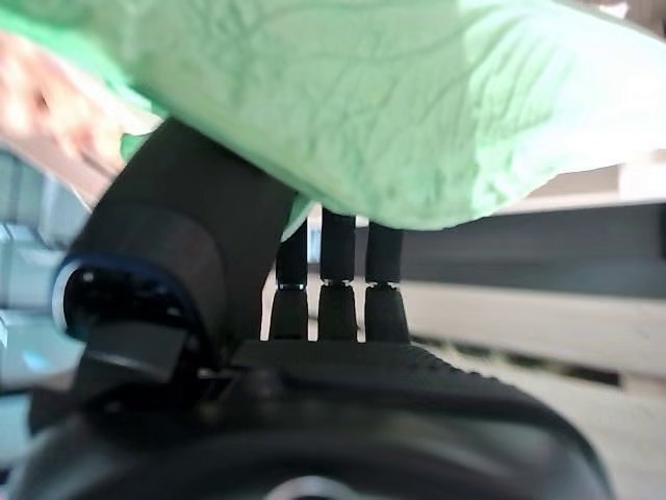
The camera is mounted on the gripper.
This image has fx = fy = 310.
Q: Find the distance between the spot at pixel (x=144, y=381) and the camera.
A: Looks like 5.0 centimeters.
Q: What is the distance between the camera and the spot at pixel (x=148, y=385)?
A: Roughly 5.0 centimeters.
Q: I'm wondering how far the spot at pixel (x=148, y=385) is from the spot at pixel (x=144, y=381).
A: approx 0.1 centimeters
